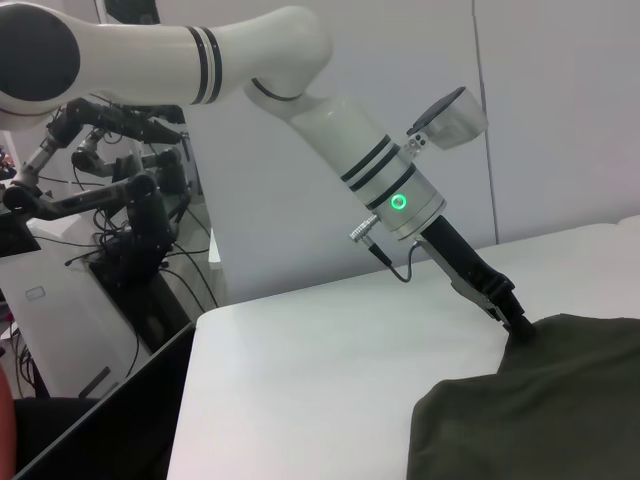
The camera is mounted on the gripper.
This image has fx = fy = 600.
In the depth comparison of the point at (400, 330) and the point at (101, 146), the closer one is the point at (400, 330).
From the point at (62, 279) to the point at (140, 201) it is 38.9 centimetres.
Looking through the camera, the point at (105, 405) is about 62.4 centimetres away.
The distance from the camera to the point at (62, 279) exceeds that to the point at (331, 90) by 87.0 centimetres.
Relative to the camera, the point at (454, 74) sits at a depth of 77.3 centimetres.
The point at (140, 201) is at a depth of 143.1 centimetres.
